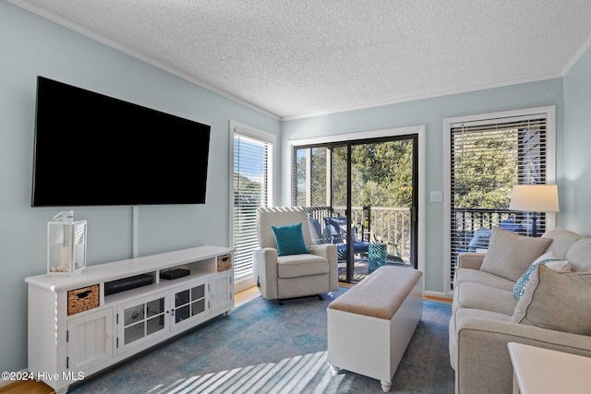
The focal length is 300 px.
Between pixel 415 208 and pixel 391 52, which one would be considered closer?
pixel 391 52

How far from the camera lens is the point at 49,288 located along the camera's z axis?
1770 millimetres

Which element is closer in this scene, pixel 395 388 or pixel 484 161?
pixel 395 388

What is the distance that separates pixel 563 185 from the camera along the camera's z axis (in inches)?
118

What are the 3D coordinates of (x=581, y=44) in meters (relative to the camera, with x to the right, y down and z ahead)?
(2.39, -1.27, 2.52)

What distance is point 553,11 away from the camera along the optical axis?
6.81 ft

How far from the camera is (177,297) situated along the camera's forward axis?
2.45 m

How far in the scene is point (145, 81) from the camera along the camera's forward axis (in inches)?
109

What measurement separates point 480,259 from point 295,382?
82.0 inches

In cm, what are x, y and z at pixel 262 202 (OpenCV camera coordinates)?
(-47, 8, 436)

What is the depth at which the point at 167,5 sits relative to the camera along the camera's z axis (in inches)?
79.4

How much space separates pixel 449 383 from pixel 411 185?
7.93 feet

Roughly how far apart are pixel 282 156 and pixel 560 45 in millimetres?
3359

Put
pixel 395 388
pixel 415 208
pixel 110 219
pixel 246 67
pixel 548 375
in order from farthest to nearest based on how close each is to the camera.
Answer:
pixel 415 208, pixel 246 67, pixel 110 219, pixel 395 388, pixel 548 375

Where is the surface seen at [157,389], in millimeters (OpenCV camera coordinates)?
(-847, 1185, 1850)

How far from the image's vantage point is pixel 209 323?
111 inches

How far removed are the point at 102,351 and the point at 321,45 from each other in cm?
277

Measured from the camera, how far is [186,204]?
3084 millimetres

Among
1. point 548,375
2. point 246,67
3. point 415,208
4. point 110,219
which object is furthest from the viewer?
point 415,208

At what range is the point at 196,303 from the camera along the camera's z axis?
263 centimetres

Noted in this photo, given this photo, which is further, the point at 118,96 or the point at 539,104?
the point at 539,104

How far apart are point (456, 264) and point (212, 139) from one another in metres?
3.21

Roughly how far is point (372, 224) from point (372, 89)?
177 cm
